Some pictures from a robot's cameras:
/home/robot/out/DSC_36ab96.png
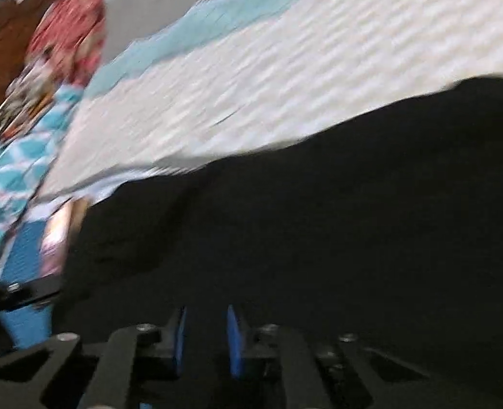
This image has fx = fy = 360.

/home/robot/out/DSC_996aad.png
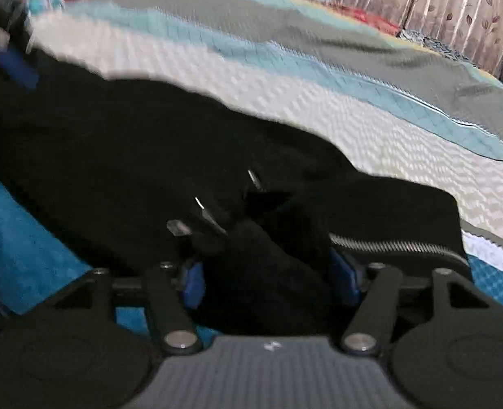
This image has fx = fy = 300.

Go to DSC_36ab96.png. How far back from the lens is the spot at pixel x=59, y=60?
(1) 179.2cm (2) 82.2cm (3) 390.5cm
(2)
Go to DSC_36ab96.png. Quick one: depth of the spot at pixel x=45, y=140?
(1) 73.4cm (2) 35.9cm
(1)
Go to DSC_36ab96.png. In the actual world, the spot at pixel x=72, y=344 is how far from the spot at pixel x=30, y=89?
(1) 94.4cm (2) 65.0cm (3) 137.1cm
(1)
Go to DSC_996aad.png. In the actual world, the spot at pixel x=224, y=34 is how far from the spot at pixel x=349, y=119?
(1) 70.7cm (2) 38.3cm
(2)
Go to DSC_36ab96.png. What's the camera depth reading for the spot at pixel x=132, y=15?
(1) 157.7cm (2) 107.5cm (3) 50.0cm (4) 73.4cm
(4)
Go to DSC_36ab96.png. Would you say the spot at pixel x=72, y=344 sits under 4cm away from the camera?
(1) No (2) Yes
(1)
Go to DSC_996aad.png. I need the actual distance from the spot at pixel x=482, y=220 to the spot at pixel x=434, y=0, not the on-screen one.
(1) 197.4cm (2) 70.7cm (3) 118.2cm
(3)
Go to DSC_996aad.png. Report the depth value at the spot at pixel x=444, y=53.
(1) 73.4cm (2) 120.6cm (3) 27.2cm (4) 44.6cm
(1)
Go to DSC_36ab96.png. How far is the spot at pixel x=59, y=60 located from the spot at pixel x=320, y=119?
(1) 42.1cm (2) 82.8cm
(2)
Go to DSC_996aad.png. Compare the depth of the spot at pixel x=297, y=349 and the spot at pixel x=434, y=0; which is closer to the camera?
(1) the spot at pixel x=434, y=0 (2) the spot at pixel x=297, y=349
(2)
